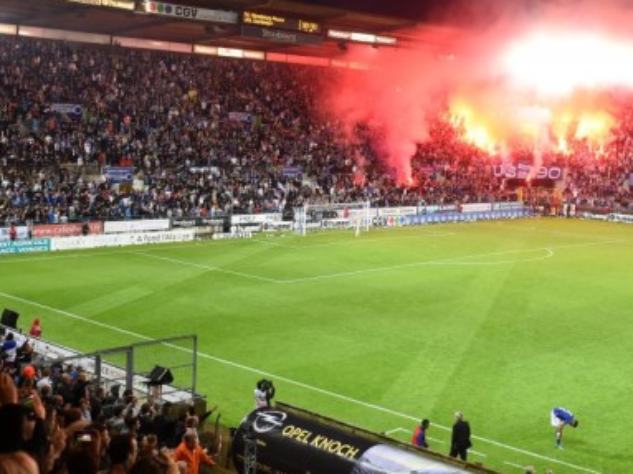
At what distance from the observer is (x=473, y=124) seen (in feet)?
228

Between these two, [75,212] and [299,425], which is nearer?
[299,425]

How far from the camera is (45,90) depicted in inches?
1941

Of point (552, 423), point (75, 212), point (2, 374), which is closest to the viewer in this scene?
point (2, 374)

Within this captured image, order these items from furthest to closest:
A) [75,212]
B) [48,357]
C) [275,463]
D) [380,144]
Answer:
[380,144] > [75,212] > [48,357] > [275,463]

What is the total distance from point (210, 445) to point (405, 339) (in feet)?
33.2

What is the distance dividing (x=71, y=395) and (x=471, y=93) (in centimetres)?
5806

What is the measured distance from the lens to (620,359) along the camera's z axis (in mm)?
21555

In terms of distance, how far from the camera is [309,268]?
3550cm

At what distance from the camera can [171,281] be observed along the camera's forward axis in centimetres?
3223

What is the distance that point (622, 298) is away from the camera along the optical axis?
97.4 feet

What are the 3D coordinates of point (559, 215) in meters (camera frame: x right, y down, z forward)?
(17.60, -1.53, 62.57)

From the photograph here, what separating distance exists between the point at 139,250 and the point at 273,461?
95.5ft

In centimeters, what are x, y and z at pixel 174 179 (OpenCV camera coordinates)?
(-748, -311, 4827)

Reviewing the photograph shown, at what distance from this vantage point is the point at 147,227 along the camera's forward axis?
4268 centimetres

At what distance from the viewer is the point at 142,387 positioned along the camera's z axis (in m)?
17.5

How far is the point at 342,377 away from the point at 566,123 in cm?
5561

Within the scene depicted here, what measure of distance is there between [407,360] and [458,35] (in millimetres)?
39459

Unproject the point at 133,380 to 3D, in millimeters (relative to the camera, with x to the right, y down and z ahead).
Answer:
(-3295, 2605, 16761)

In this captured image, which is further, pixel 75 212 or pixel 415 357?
pixel 75 212

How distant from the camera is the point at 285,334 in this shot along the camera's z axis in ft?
79.3

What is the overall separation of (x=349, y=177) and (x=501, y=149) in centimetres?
1839

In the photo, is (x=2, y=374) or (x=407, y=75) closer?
(x=2, y=374)
